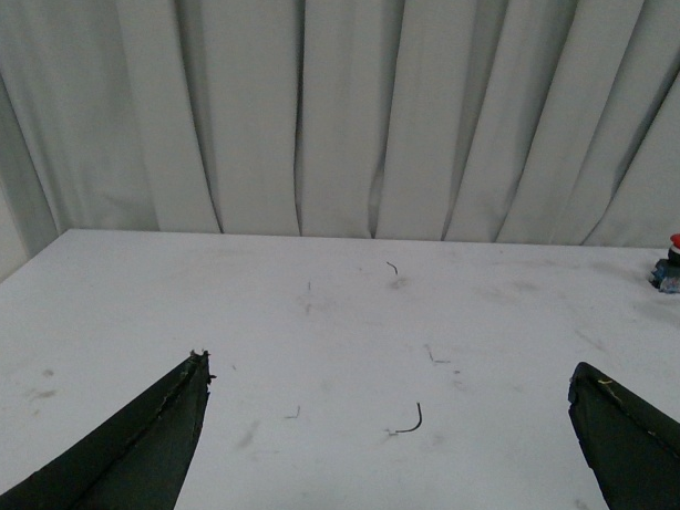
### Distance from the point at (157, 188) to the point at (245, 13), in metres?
0.270 metres

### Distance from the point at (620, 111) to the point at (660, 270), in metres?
0.223 metres

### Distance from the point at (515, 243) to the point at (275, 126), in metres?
0.416 metres

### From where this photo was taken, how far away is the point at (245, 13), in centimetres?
51.4 centimetres

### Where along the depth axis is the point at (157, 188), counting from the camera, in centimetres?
64.0 centimetres

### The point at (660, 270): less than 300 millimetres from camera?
no

